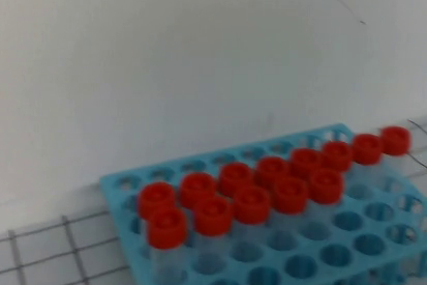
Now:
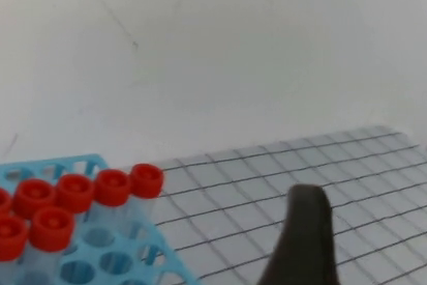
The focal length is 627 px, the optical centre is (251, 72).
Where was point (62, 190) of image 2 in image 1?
[326, 154]
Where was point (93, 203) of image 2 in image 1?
[352, 163]
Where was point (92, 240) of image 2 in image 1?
[354, 194]
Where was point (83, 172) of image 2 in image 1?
[331, 139]
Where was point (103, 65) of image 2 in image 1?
[332, 44]
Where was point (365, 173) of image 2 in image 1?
out of view
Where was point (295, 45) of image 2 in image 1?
out of view
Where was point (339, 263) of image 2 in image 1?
on the gripper
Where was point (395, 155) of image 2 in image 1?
out of view
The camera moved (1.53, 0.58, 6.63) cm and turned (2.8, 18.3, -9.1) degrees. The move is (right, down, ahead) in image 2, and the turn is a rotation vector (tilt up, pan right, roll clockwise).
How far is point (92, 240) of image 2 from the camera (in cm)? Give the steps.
Match in image 1: (354, 194)
Lens distortion: small
Without the rotation = (354, 194) rotated by (-2.8, -18.3, 9.1) degrees = (129, 226)
Parallax in x = 129 - 92 = 37 px
Pixels from centre = 129 - 251 = -122 px
Depth = (focal length * move right - pixels from centre * move ahead) / parallax = (627 * 1.53 - (-122) * 6.63) / 37 = (959.31 - (-808.86)) / 37 = 1768.17 / 37 = 47.8 cm
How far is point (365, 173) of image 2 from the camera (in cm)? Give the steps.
Match in image 1: out of view, so can't triangulate
Depth by eye: about 88.3 cm
